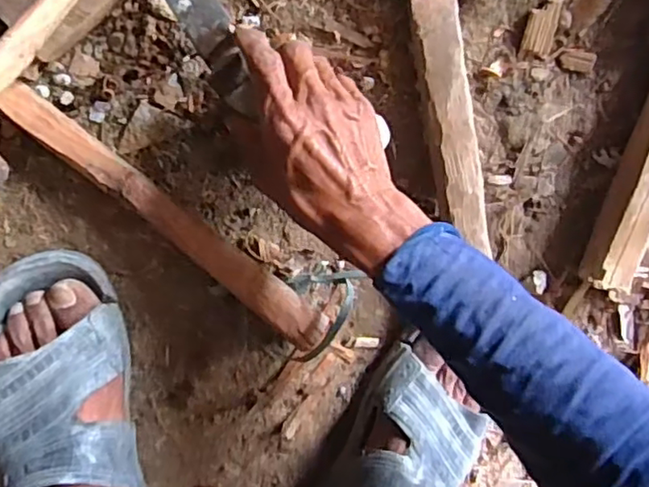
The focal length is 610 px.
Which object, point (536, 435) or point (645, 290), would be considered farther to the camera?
point (645, 290)

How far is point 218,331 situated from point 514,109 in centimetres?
28.8

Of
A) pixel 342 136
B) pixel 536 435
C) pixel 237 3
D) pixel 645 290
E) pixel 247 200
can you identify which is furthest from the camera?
pixel 645 290

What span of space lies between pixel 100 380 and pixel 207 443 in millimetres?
114

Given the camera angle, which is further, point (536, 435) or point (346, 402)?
point (346, 402)

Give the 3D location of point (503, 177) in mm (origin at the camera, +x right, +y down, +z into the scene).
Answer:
(145, -55, 477)

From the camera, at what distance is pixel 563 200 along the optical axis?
0.490 meters

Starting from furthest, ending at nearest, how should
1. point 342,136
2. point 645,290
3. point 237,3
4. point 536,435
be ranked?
point 645,290 → point 237,3 → point 342,136 → point 536,435

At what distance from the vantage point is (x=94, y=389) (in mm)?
449

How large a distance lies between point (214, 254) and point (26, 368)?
146 mm

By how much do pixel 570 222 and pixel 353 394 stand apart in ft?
0.773

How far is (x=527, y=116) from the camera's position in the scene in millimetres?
456

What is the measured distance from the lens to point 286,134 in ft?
1.171

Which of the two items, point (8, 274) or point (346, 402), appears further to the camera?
point (346, 402)

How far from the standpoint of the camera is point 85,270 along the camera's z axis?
454 millimetres

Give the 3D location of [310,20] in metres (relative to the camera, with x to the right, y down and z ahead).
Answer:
(-0.009, -0.162, 0.428)

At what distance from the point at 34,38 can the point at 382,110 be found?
0.762 ft

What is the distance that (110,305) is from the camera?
0.469 meters

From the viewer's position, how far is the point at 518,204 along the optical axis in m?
0.488

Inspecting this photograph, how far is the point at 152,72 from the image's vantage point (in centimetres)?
44.4

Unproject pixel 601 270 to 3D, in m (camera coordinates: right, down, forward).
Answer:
(0.227, 0.021, 0.486)

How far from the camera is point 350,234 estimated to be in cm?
36.9

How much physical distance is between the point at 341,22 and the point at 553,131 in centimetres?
18.7
